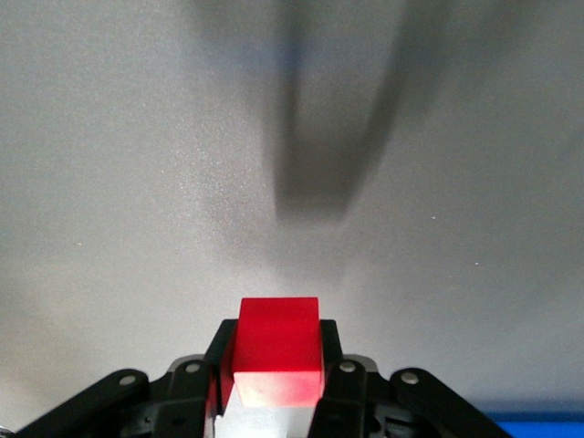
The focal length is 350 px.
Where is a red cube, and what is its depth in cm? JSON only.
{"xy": [276, 365], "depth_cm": 13.2}
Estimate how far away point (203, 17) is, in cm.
12.4
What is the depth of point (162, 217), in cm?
19.4
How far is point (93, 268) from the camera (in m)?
0.226
